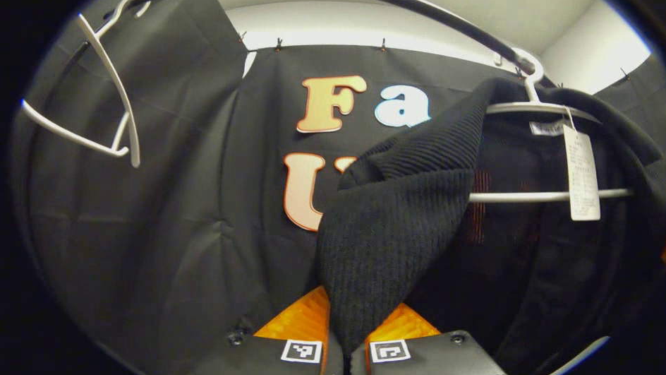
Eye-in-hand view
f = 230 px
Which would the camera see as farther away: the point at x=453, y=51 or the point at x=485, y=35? The point at x=453, y=51
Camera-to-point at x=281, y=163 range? 82.8 cm
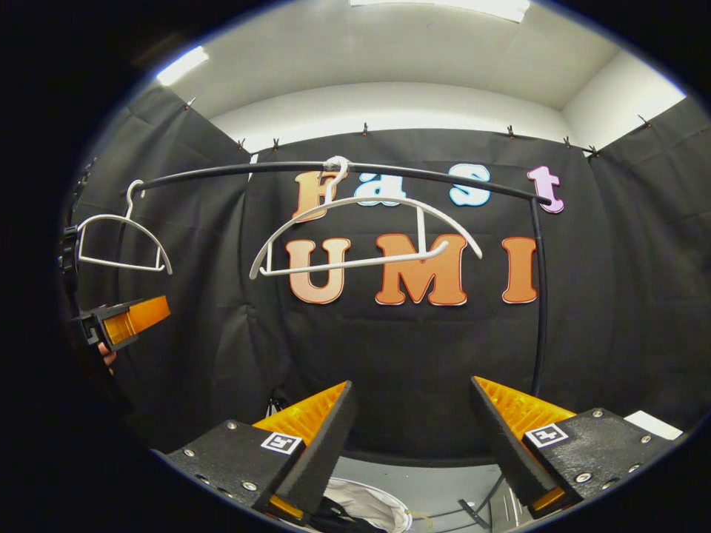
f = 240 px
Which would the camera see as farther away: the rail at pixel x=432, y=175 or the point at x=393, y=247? The point at x=393, y=247
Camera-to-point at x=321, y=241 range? 113.5 cm
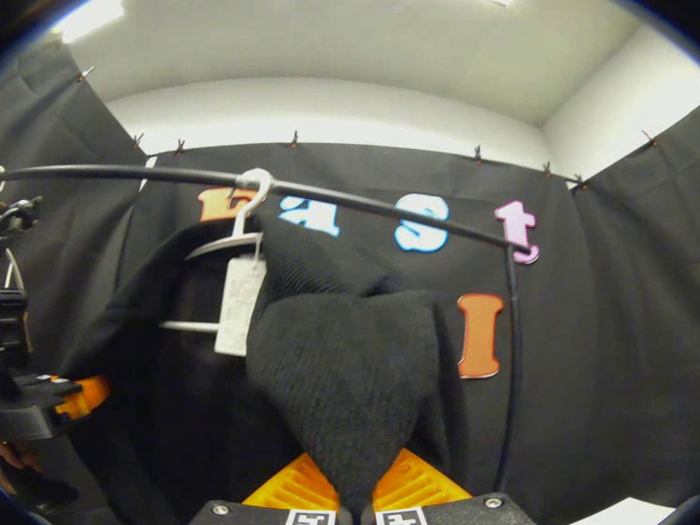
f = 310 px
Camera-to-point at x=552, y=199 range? 108.1 cm
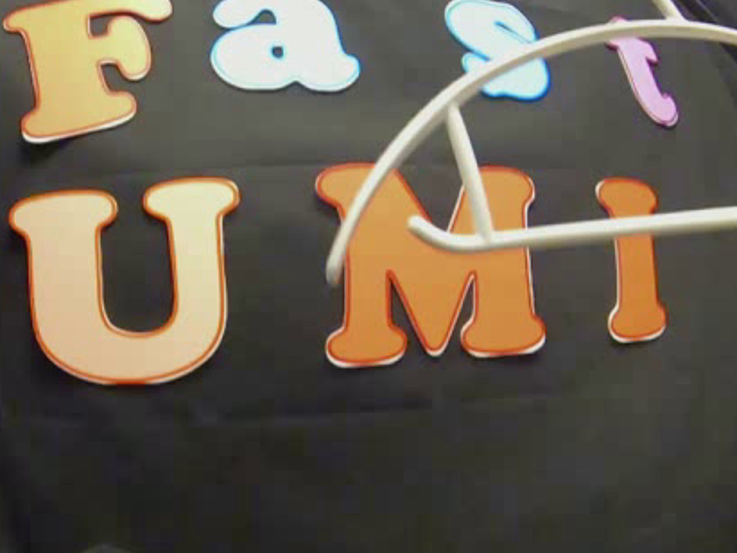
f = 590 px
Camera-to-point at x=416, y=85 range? 87.1 cm
